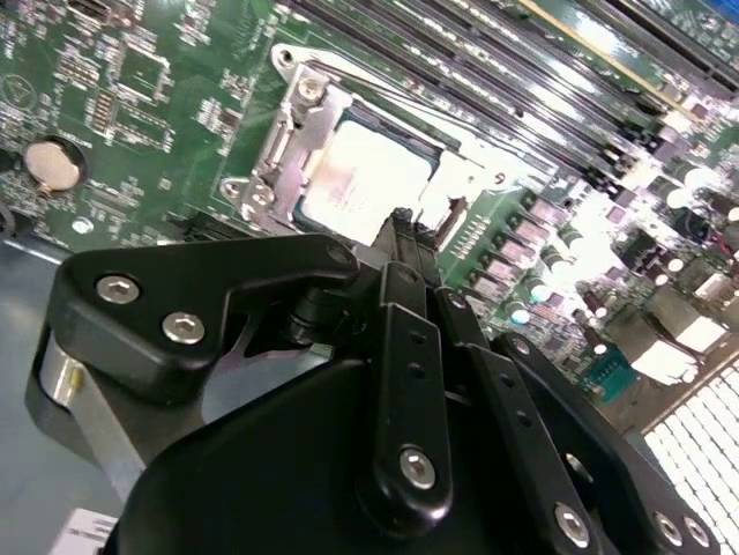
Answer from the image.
distance the point at (559, 169) and the point at (640, 480)
Give it in centimeters. -> ~12.9 cm
Can you tell how far the point at (559, 169) is from the camera? Give it in centimeters. -> ~18.2 cm
What's the z-distance of the point at (614, 335) from the camera? Give it in centimeters. -> ~21.6 cm
From this vantage point, how far off is the point at (539, 148)? Give it in centimeters. -> ~17.8 cm
How far off is the point at (60, 73) from whoever took this picture? Give it in centimeters. -> ~16.7 cm
Can you tell if the point at (618, 113) is more than 9 cm away from the camera? Return a boolean. -> true
Can you tell how far the point at (640, 480) is from the camera? Give it in centimeters. -> ~8.5 cm
